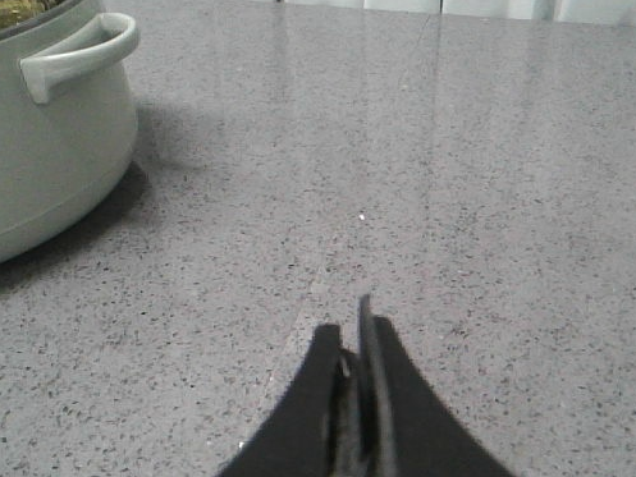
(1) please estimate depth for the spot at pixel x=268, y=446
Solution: 0.077 meters.
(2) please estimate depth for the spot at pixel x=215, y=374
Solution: 0.312 meters.
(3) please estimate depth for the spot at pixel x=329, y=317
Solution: 0.337 meters.
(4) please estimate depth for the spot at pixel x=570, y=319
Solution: 0.330 meters.
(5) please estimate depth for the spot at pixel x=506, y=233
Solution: 0.387 meters.
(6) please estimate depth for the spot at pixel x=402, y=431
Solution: 0.079 meters.
